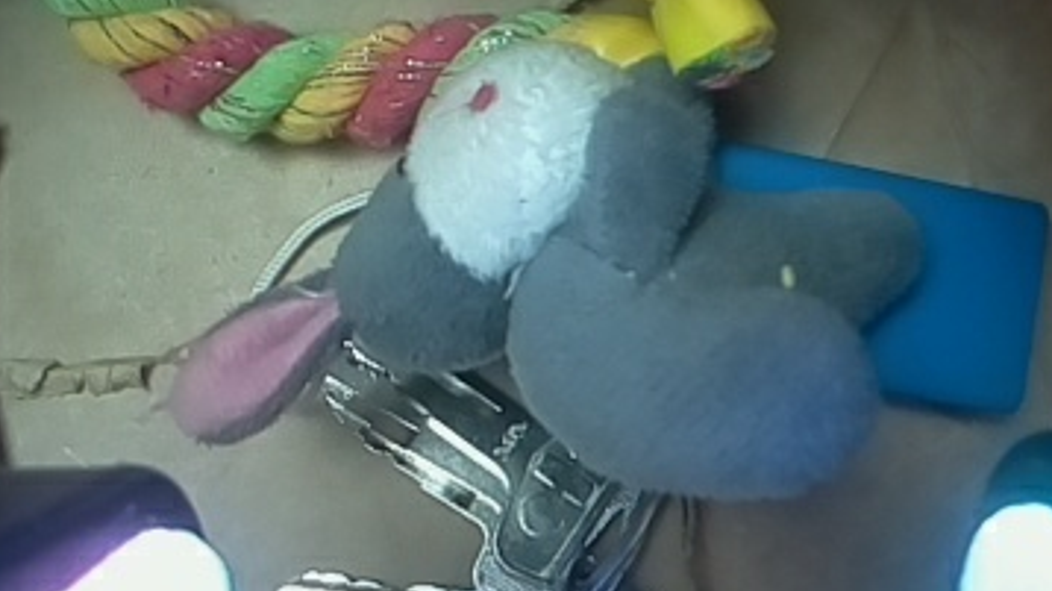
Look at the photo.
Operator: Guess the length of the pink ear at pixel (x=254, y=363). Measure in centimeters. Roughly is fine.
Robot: 2 centimeters
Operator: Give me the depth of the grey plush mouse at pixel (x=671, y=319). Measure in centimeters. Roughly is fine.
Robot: 9 centimeters
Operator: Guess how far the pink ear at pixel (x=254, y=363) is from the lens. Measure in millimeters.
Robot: 112 millimeters
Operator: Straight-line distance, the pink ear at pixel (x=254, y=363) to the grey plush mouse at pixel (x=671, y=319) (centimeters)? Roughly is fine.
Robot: 5 centimeters
